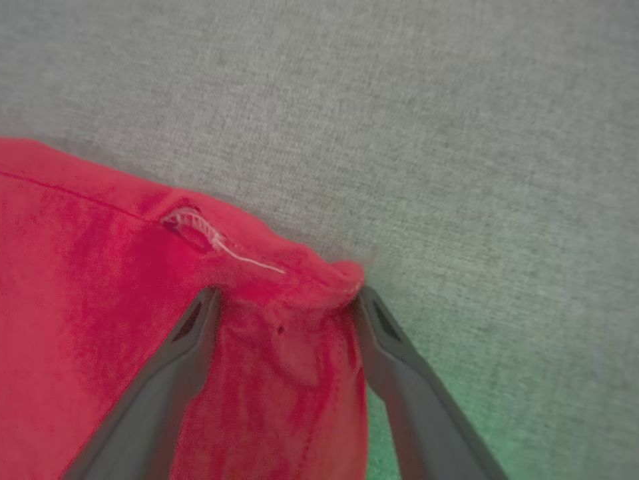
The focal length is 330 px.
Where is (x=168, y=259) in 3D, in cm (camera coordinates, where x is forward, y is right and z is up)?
(10.1, -4.8, -0.6)

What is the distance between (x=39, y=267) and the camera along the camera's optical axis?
0.098 m

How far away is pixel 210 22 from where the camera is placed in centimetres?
12.3

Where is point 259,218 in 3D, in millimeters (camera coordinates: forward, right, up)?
(108, -20, 7)

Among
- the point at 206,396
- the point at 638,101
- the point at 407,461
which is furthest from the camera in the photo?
the point at 638,101

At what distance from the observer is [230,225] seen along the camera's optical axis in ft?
0.325

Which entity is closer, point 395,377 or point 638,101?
point 395,377

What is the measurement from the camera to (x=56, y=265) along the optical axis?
0.324ft

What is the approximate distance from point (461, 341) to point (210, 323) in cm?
7.4

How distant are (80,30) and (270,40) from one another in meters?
0.080

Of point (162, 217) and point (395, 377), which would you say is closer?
point (395, 377)

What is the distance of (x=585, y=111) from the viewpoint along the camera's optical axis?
0.120 meters

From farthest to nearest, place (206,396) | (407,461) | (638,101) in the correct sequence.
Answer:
(638,101) → (206,396) → (407,461)

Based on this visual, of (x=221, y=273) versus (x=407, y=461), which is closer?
(x=407, y=461)

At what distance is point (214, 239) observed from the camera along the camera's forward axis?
98 millimetres

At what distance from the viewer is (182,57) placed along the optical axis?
0.120m

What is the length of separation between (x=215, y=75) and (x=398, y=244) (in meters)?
0.089

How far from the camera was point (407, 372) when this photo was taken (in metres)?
0.075

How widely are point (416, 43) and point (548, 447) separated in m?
0.136

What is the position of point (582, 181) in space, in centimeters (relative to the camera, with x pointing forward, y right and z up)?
(11.5, 8.4, 1.9)

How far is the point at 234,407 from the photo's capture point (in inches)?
3.71

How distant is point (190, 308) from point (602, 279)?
0.123m

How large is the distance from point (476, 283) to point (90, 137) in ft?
0.467
